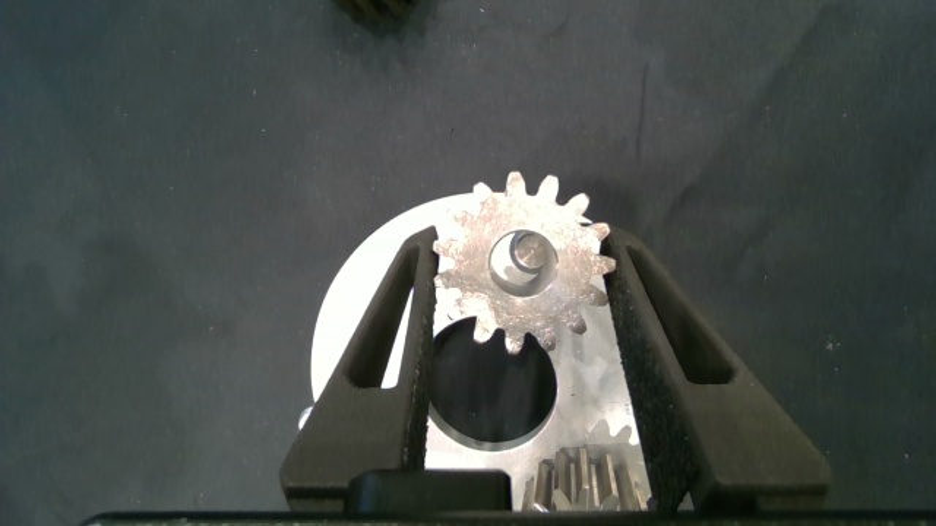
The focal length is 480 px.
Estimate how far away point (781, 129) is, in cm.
15.0
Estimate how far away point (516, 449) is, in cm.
16.7
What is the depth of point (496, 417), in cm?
17.6
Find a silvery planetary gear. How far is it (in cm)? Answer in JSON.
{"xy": [531, 304], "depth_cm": 10.8}
